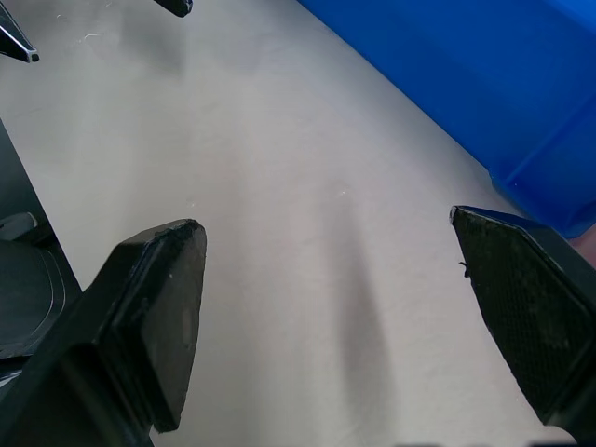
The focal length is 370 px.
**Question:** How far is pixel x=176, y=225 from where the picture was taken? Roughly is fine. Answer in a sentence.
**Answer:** Pixel x=176, y=225 lies at roughly 3 in from the camera.

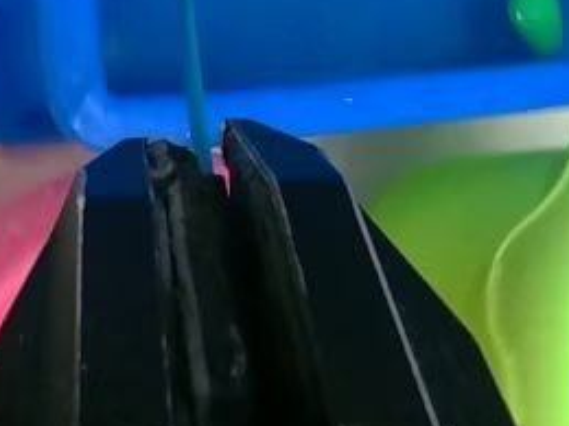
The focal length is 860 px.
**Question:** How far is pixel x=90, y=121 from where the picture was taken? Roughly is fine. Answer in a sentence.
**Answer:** Pixel x=90, y=121 lies at roughly 6 in from the camera.

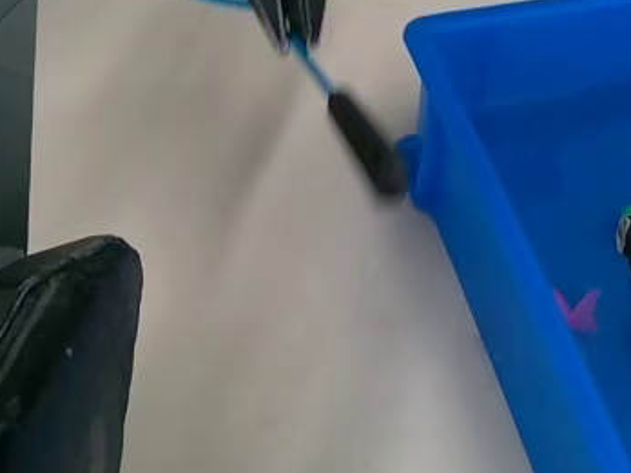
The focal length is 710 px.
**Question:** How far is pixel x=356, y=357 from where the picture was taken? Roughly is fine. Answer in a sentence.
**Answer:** Pixel x=356, y=357 lies at roughly 12 in from the camera.

